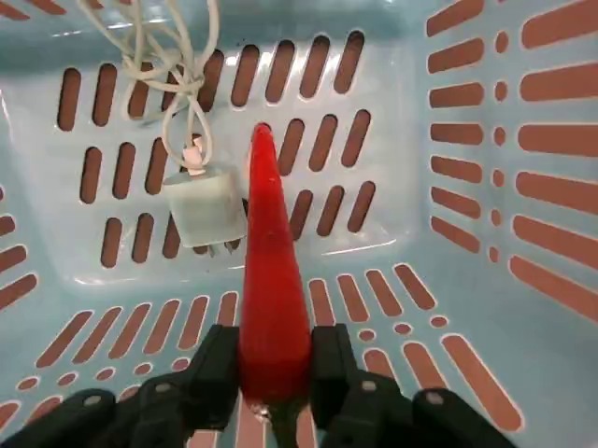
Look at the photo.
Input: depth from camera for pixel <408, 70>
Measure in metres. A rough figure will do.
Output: 0.22
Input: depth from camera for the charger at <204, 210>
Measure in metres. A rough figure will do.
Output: 0.22
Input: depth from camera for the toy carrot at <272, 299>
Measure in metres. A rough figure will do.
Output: 0.13
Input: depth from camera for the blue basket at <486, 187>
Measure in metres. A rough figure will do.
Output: 0.18
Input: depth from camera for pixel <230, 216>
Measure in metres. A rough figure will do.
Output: 0.22
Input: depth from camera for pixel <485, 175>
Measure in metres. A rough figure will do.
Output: 0.18
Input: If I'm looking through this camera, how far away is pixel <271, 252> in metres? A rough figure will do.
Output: 0.15
